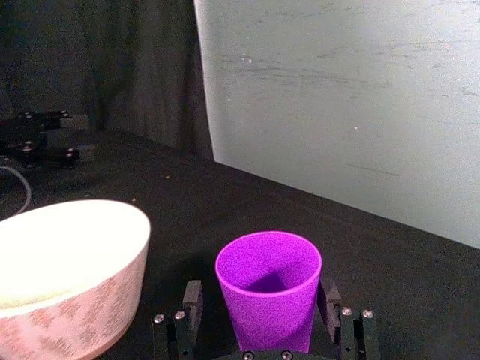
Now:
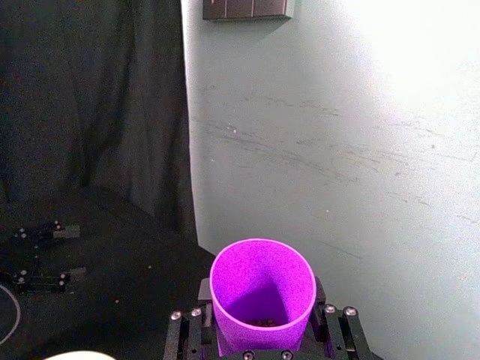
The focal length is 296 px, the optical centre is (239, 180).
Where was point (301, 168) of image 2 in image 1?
[324, 85]
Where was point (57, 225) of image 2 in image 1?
[64, 113]
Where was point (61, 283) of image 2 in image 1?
[69, 155]
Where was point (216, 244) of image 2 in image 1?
hidden
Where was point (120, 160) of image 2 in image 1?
[133, 104]
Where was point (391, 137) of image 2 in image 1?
[427, 22]
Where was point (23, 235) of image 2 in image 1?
[28, 117]
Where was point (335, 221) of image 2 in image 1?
[365, 138]
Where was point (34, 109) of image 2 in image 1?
[42, 44]
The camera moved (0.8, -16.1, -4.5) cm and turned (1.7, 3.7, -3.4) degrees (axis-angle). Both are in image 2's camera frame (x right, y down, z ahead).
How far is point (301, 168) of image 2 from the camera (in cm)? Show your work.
In image 1: (324, 85)
Lens distortion: small
Corrected for the turn = (324, 85) rotated by (-1.7, -3.7, 3.4) degrees = (308, 101)
Disparity in y = 101 − 168 = -67 px
Pixels from centre = 101 − 180 = -79 px
Depth = (focal length × move down − pixels from centre × move ahead) / disparity = (296 × (-16.1) − (-79) × (-4.5)) / (-67) = (-4765.6 − 355.5) / (-67) = -5121.1 / (-67) = 76.4 cm
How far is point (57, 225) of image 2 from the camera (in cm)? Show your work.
In image 1: (64, 113)
Lens distortion: small
Corrected for the turn = (64, 113) rotated by (-1.7, -3.7, 3.4) degrees = (43, 108)
Disparity in y = 108 − 225 = -117 px
Pixels from centre = 108 − 180 = -72 px
Depth = (focal length × move down − pixels from centre × move ahead) / disparity = (296 × (-16.1) − (-72) × (-4.5)) / (-117) = (-4765.6 − 324) / (-117) = -5089.6 / (-117) = 43.5 cm
